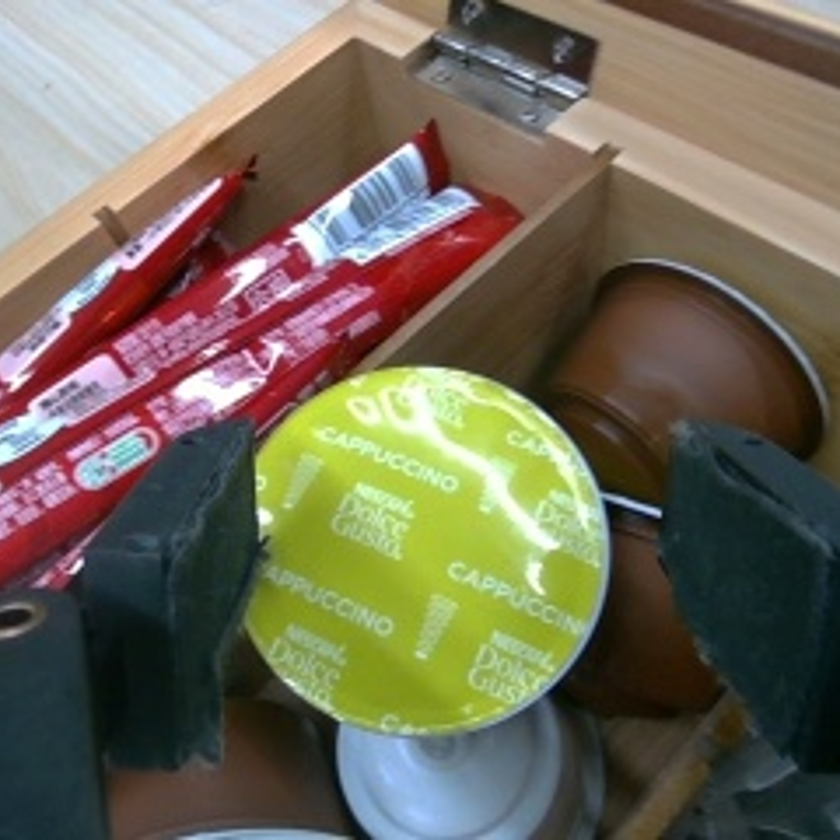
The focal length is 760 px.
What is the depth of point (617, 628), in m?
0.107
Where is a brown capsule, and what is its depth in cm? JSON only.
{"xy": [687, 369], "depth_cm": 13.4}
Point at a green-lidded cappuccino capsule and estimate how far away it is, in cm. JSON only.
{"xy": [442, 544], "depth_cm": 10.6}
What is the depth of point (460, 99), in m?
0.155
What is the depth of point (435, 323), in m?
0.126
